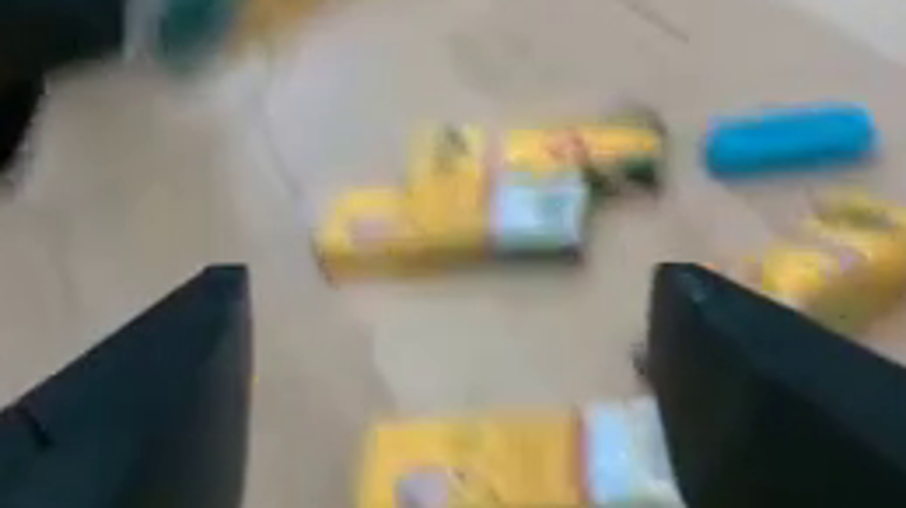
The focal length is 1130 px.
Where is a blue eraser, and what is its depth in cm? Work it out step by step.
Pixel: (774, 141)
Endpoints: (703, 151), (873, 128)
Size in pixels = √((873 − 703)² + (151 − 128)²) = 172 px
Physical size ≈ 5.7 cm
Distance = focal length × physical size ÷ size in pixels = 1130 × 5.7 ÷ 172 = 37.4 cm
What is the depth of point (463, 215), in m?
0.411
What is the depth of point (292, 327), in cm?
39.7
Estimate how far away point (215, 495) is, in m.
0.087
